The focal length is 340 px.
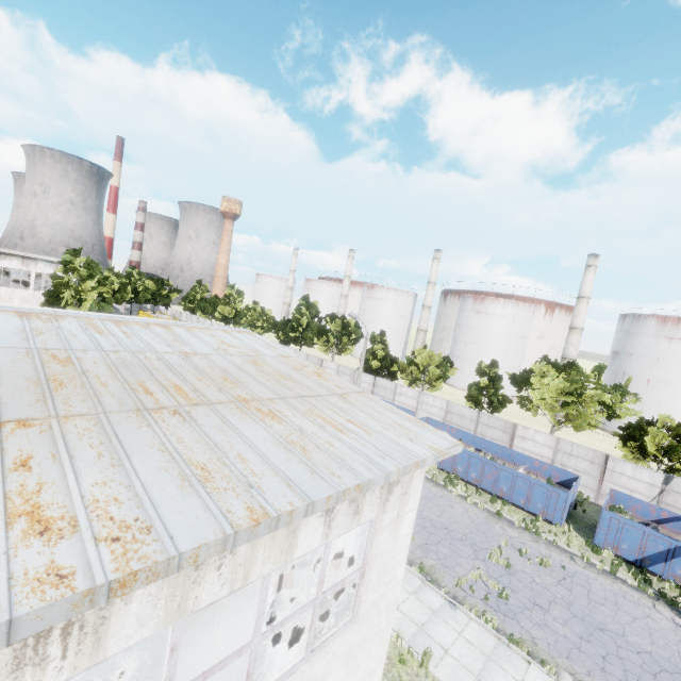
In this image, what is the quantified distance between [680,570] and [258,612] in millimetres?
22663

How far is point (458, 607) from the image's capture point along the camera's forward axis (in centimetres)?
1297

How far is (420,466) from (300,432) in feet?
6.95

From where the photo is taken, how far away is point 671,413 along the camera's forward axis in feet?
142

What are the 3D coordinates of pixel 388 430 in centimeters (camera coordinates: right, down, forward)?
(94, 175, 662)

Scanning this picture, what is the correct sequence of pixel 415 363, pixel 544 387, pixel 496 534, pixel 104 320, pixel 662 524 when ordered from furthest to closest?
1. pixel 415 363
2. pixel 544 387
3. pixel 662 524
4. pixel 496 534
5. pixel 104 320

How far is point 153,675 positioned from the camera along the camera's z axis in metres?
8.92

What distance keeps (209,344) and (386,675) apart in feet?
36.2

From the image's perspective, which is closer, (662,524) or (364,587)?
(364,587)

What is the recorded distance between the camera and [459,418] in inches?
1240

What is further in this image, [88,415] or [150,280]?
[150,280]

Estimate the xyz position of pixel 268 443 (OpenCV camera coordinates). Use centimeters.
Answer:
(-105, 150, 496)

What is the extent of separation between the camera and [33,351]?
595 cm

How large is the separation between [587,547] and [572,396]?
12408mm

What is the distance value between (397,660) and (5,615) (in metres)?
12.4

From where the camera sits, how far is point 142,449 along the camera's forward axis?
160 inches

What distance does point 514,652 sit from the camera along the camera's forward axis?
456 inches

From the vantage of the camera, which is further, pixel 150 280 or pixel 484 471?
pixel 150 280

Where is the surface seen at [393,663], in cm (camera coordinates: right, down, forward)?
(162, 993, 1047)

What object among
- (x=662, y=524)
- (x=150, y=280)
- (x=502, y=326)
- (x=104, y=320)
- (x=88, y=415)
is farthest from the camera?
(x=150, y=280)

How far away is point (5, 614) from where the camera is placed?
6.91 feet

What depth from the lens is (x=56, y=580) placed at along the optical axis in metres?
2.38

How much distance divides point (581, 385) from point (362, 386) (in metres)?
20.8
